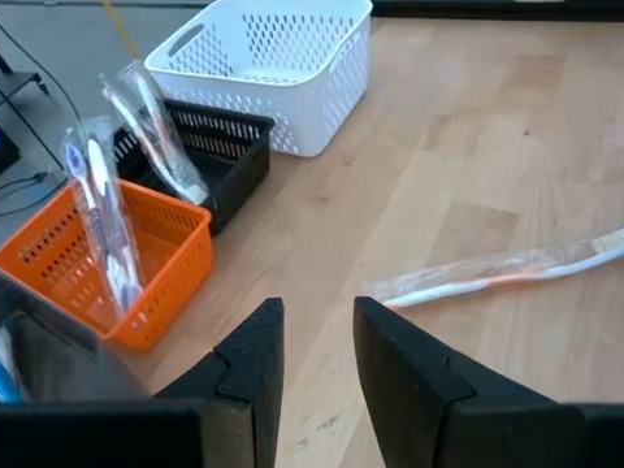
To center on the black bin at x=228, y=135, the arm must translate left.
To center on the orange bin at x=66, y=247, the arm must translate left.
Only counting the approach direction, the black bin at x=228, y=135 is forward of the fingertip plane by 309 millimetres.
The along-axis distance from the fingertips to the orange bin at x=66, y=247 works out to 239 millimetres.
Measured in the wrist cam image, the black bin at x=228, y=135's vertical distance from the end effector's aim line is 11 millimetres up.
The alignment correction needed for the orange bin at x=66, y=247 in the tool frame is 192 millimetres left and 75 millimetres down.
